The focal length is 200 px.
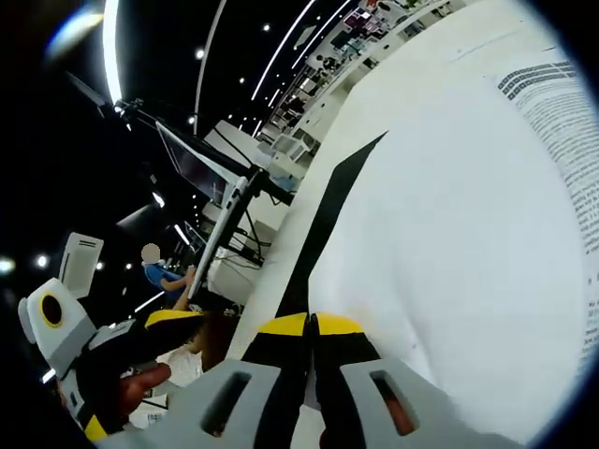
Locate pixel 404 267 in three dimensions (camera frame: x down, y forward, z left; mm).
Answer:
(25, 117, -64)

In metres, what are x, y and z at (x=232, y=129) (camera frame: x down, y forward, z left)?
(-2.399, 4.090, 1.786)

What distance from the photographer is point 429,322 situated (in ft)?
0.264

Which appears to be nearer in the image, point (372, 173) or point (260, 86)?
point (372, 173)

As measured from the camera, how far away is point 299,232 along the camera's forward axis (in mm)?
334

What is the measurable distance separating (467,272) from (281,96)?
5.881 meters

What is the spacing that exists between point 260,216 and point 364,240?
5.704 ft

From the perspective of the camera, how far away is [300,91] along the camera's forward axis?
439.5 centimetres

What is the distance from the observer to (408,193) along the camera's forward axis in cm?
14.9

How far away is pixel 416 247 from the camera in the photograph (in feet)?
0.381

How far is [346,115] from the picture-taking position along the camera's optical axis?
1.714 ft

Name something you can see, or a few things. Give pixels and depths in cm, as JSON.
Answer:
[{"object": "page", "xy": [449, 235], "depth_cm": 9.6}]

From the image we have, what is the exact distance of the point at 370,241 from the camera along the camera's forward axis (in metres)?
0.165

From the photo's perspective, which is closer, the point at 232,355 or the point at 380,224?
the point at 380,224

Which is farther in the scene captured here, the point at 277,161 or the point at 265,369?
the point at 277,161

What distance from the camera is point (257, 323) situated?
28.2 centimetres

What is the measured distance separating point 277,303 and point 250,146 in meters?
4.490

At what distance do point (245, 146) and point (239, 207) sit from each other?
4.303m
